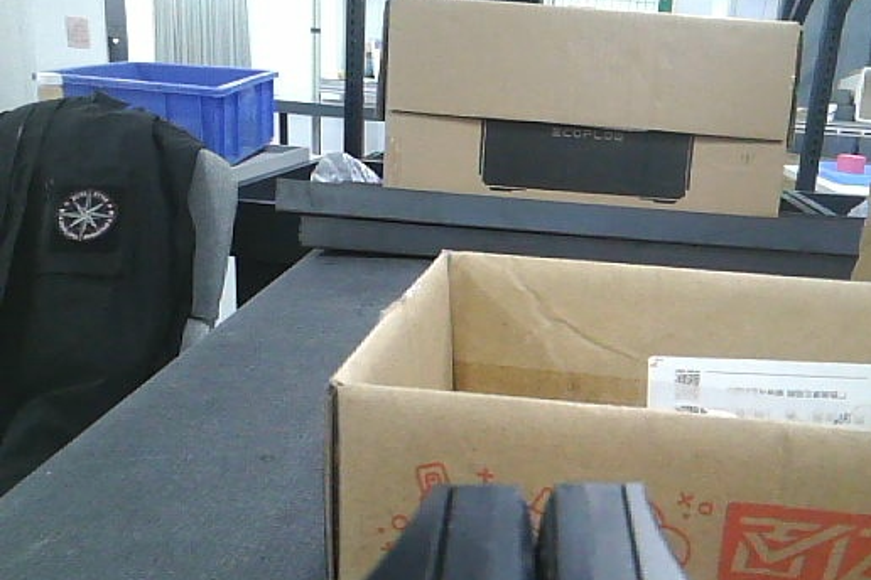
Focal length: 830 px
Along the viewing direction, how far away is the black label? 988 millimeters
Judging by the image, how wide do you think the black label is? 75 millimeters
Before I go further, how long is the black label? 243 millimeters
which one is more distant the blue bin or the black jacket the blue bin
